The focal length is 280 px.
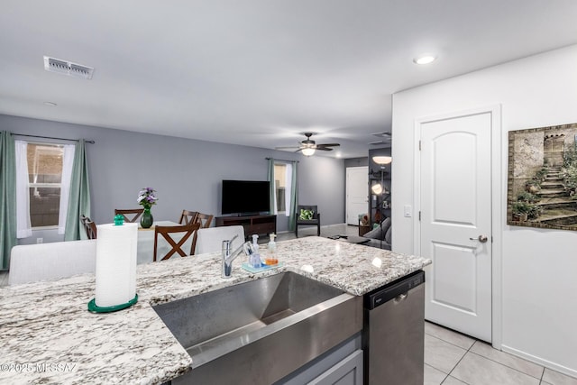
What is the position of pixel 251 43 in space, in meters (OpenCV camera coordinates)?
(-0.28, -1.13, 2.14)

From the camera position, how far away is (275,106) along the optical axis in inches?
147

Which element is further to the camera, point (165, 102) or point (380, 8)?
point (165, 102)

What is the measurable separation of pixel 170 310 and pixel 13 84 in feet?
11.3

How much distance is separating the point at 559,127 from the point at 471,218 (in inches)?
35.6

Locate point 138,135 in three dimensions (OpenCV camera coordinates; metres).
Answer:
(-2.90, -1.10, 5.46)

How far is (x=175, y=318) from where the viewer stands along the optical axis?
117cm

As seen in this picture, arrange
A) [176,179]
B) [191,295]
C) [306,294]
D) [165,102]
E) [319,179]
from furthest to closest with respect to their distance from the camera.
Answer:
1. [319,179]
2. [176,179]
3. [165,102]
4. [306,294]
5. [191,295]

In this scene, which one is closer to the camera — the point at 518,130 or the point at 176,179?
the point at 518,130

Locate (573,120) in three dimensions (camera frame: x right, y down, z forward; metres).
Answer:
(2.05, -0.52, 2.03)

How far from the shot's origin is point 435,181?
2.74 meters

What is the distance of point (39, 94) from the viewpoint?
3.29 metres

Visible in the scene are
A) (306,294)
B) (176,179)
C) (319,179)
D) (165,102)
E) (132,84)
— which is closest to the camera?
(306,294)

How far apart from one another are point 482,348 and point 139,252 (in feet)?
11.0

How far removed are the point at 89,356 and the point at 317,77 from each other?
2.68 metres

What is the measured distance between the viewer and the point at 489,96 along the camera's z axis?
2426 mm

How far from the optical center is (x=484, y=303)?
2.43 meters

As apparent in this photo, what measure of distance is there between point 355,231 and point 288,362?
300 inches

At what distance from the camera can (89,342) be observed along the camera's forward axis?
787mm

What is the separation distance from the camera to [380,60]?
2.39 meters

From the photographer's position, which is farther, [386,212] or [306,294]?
[386,212]

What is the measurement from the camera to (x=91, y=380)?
0.63 m

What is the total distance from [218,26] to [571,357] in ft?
11.2
